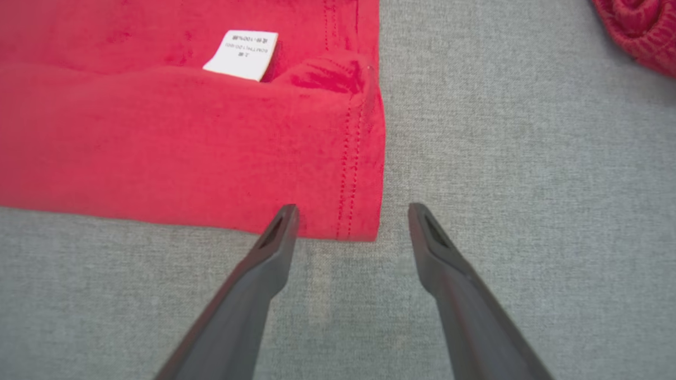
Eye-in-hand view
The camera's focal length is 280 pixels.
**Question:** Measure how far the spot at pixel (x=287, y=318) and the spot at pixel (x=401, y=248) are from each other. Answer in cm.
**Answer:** 6 centimetres

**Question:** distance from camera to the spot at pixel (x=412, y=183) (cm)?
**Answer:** 13 centimetres

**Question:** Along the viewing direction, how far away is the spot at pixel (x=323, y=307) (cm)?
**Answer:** 13 centimetres

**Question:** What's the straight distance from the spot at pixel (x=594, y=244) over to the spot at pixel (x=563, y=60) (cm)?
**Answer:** 10 centimetres

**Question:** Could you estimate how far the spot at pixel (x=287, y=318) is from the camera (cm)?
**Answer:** 13 centimetres

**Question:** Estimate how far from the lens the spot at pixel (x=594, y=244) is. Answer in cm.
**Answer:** 13 centimetres

